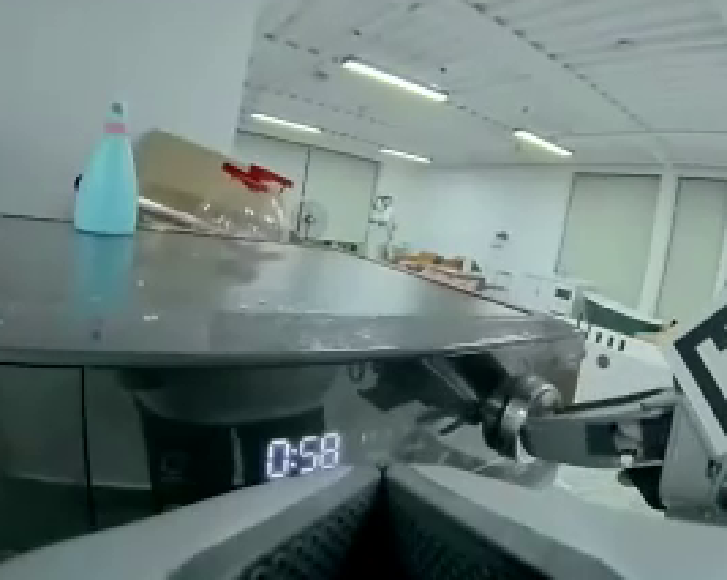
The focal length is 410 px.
| the point at column 186, row 121 camera range | 154 centimetres |
| the point at column 306, row 151 depth value | 625 centimetres |
| distance from camera to the point at column 548, row 72 | 335 centimetres |
| the point at column 42, row 535 or the point at column 543, row 47 nearer camera | The point at column 42, row 535 |
| estimated depth of the point at column 83, row 50 | 116 centimetres |
| Euclidean the point at column 42, row 535–the point at column 543, row 47 | 405 centimetres |
| sensor-to-point at column 703, row 20 distance | 190 centimetres |
